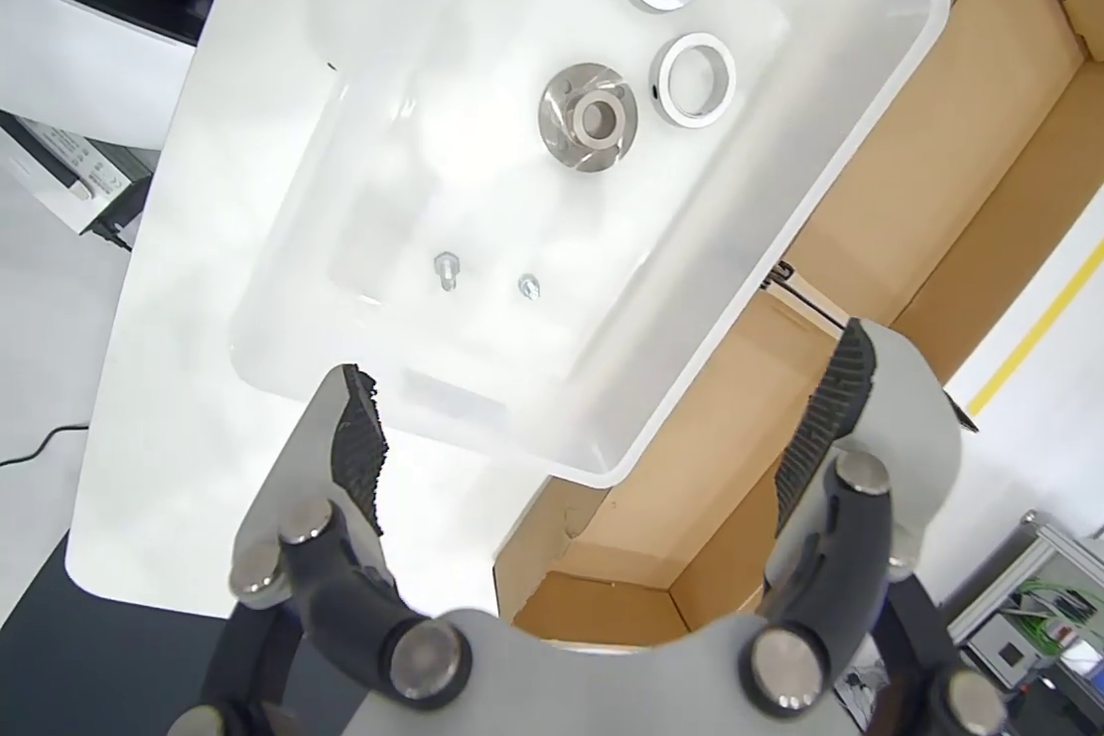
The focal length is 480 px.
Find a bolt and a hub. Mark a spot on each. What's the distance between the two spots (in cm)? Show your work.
Bolt: pixel (448, 267), depth ≈ 28.2 cm
Hub: pixel (587, 115), depth ≈ 25.5 cm
Gap in the image plane ≈ 11.4 cm
Depth gap = 28.2 − 25.5 = 2.7 cm
Distance = √(gap in the image plane² + depth gap²) = √(11.4² + 2.7²) = 11.7 cm
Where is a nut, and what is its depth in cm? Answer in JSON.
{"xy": [527, 283], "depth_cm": 30.1}
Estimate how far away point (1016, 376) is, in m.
1.75
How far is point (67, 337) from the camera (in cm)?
82.3
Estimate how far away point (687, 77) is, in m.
0.27
